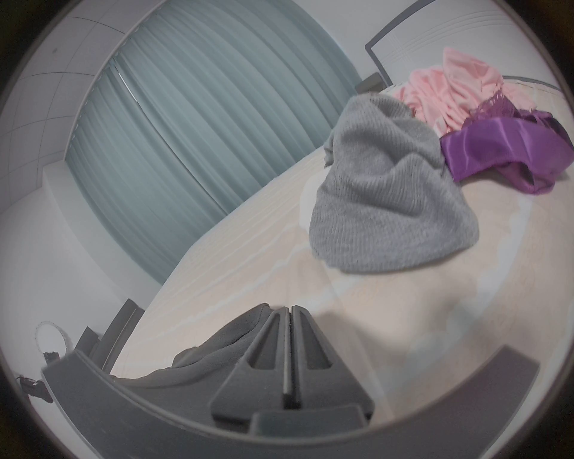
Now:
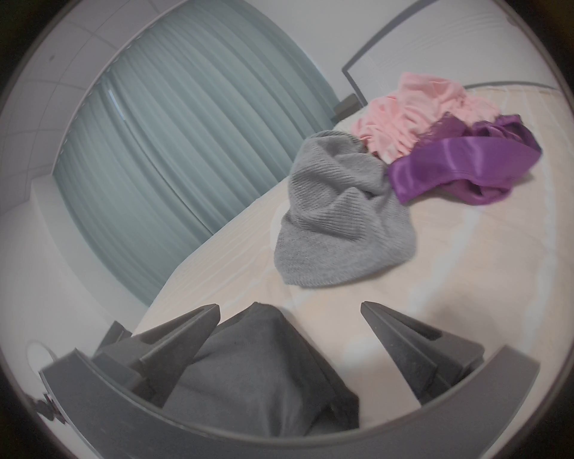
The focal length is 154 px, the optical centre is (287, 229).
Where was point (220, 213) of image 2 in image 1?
[235, 193]
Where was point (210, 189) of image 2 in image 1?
[226, 168]
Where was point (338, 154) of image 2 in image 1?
[391, 116]
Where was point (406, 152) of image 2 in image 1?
[456, 127]
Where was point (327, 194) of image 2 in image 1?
[381, 160]
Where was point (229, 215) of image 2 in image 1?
[245, 195]
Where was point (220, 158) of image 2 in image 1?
[236, 136]
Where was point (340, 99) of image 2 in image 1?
[362, 77]
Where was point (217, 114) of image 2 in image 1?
[233, 91]
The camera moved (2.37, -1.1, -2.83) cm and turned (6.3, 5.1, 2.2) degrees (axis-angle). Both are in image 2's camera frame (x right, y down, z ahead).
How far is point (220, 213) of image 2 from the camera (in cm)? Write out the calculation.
Match in image 1: (235, 193)
Lens distortion: small
Corrected for the turn = (235, 193) rotated by (-6.3, -5.1, -2.2) degrees = (219, 212)
Shift in x = 219 - 220 = -1 px, too small to triangulate
Depth: about 132.8 cm
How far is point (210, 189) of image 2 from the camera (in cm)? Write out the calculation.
Match in image 1: (226, 168)
Lens distortion: too large to triangulate
Depth: about 124.7 cm
